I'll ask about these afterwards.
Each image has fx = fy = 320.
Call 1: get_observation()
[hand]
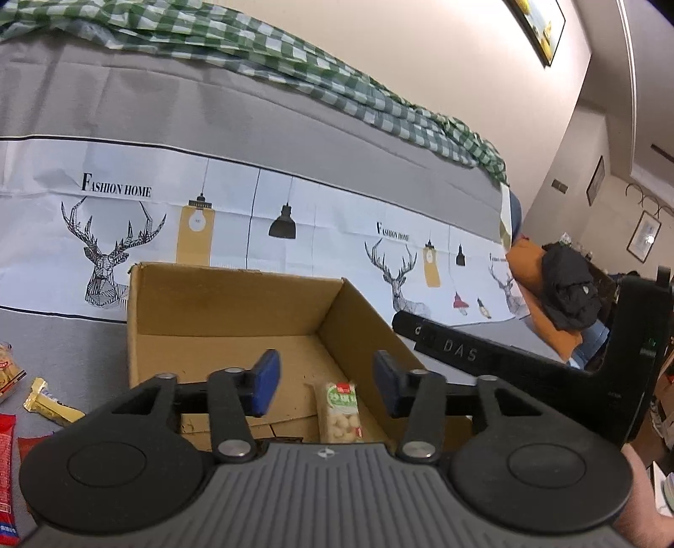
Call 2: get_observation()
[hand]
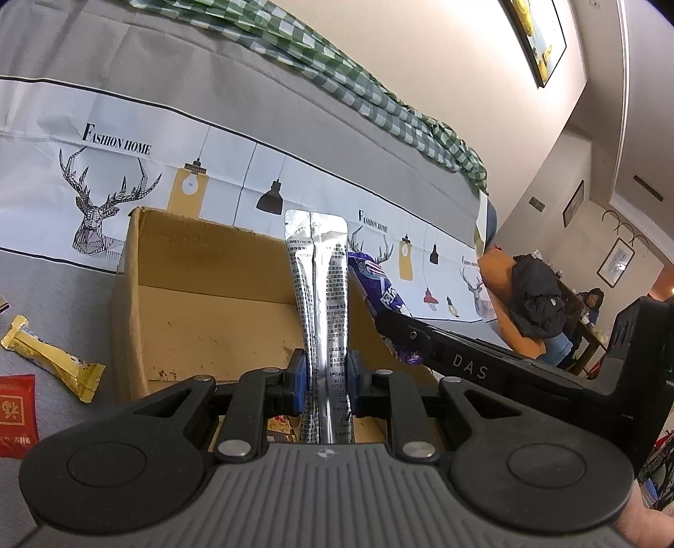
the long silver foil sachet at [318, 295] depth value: 15.5 centimetres
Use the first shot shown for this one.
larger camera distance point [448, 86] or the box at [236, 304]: point [448, 86]
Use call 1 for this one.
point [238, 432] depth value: 6.4 centimetres
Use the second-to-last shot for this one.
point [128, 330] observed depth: 20.4 centimetres
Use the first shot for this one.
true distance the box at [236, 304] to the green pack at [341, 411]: 17.4 centimetres
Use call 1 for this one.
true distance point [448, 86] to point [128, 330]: 110.5 centimetres
